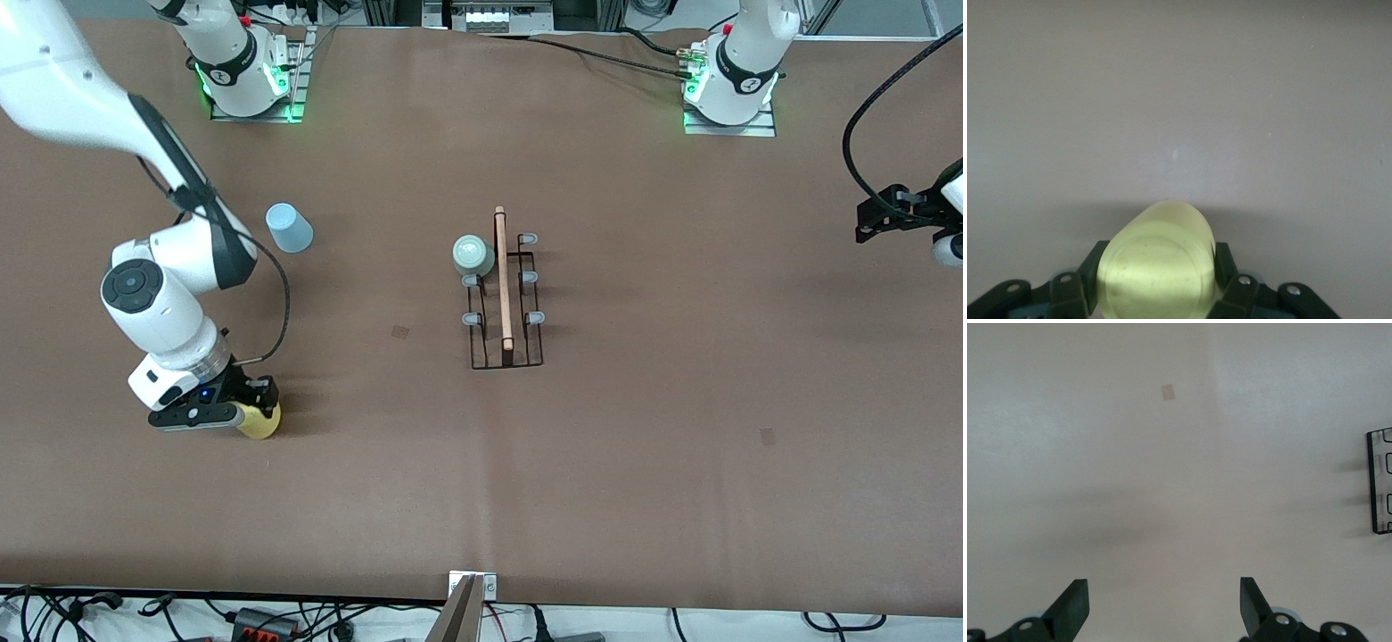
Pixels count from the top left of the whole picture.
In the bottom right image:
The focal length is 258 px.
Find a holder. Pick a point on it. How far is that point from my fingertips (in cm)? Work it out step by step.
Where the fingertips would meet: at (1165, 582), depth ≈ 16.4 cm
Holder: at (1379, 482), depth ≈ 54.8 cm
Ahead = object depth − fingertip depth = 54.8 − 16.4 = 38.4 cm
Right of the fingertips ≈ 43.6 cm
Down from the fingertips ≈ -6.8 cm
Straight-line distance = √(ahead² + right² + down²) = √(38.4² + 43.6² + (-6.8)²) = 58.5 cm
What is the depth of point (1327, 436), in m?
0.53
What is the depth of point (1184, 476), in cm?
55.1
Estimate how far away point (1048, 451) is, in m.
0.54
